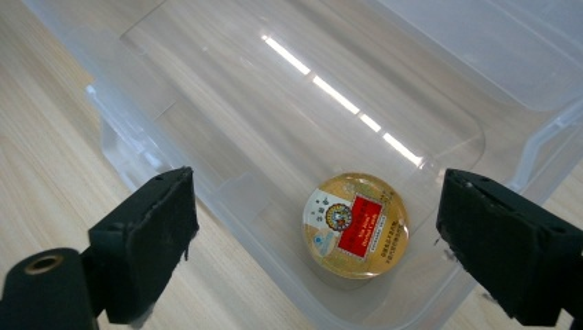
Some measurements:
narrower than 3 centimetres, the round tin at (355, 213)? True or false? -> False
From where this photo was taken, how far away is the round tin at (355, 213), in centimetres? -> Maybe 19.5 centimetres.
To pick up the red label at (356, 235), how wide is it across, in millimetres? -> Just about 15 millimetres.
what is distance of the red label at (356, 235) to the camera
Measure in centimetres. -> Roughly 19.0 centimetres.
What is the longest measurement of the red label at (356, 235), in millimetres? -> 34 millimetres, roughly.
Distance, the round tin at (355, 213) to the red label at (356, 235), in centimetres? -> It's about 1.4 centimetres.
